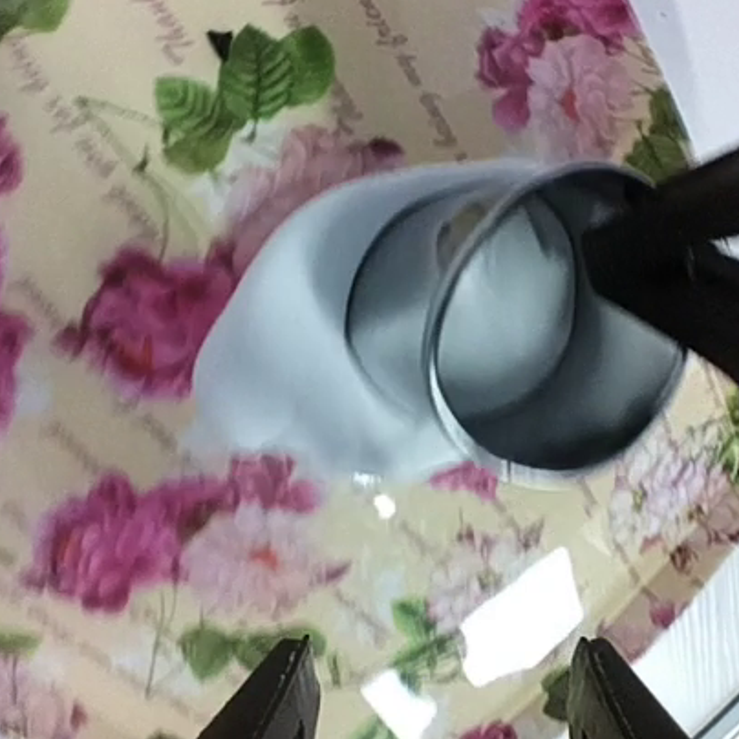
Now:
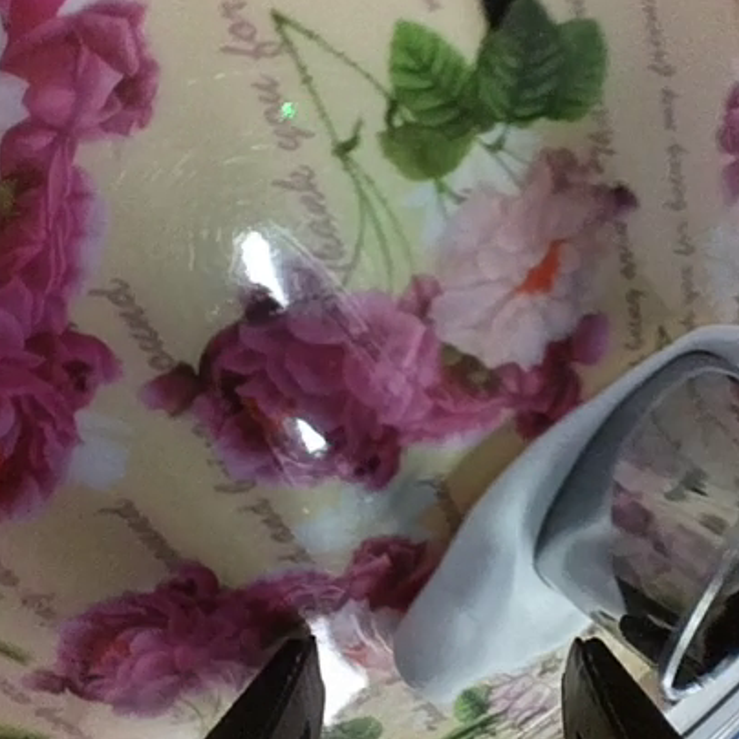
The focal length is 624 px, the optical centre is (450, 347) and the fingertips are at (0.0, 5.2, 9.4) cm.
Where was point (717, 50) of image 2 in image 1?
[457, 8]
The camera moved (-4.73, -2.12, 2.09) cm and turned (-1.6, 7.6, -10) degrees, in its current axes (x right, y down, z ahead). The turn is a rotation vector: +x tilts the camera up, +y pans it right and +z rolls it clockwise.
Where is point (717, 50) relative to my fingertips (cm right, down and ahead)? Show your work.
In image 1: (457, 8)
Lens distortion: too large to triangulate
Estimated depth ≈ 9.4 cm
Right of the camera ≈ 4.7 cm
Down from the camera ≈ -5.2 cm
Offset = (right, down, depth) - fingertips = (4.7, -5.2, 9.4) - (0.0, 5.2, 9.4) = (4.7, -10.4, 0.0) cm
Would closing now pinch that exact spot? no
